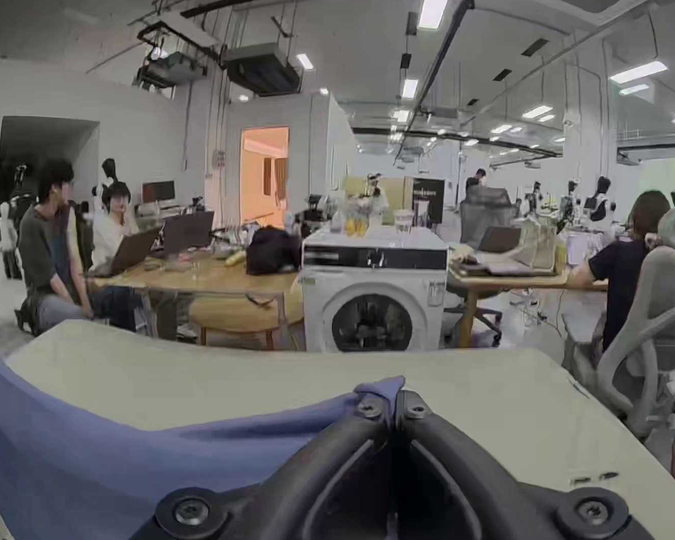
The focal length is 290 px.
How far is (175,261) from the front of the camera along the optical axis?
124.6cm

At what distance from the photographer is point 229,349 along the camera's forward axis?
35.57 inches

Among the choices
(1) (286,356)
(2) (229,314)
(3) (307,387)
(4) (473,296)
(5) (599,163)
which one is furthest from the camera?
(5) (599,163)

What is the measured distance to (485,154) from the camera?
708.0cm

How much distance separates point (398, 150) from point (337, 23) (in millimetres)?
3862

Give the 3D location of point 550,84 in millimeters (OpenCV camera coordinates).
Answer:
(4871, -4579, 4624)

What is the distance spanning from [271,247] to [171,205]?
5062 mm

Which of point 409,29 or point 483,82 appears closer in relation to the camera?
point 409,29

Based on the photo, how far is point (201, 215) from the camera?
141.8cm

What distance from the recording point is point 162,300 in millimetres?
1453

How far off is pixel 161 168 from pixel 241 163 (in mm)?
1744

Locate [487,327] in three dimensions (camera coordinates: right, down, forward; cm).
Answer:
(120.8, 47.8, 209.5)

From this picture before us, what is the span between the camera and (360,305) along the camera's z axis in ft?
3.85

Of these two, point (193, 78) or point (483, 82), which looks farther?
point (483, 82)

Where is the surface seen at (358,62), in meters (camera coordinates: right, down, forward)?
(0.353, -5.858, 6.803)

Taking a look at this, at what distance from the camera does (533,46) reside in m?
4.42

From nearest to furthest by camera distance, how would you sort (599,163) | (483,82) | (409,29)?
(599,163) < (409,29) < (483,82)

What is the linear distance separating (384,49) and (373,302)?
785.4 cm

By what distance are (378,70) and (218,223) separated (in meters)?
6.05

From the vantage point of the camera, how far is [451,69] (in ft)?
21.58

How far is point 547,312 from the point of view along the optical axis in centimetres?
226.5

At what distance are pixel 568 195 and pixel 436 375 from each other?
4.91 metres

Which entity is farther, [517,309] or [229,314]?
[517,309]
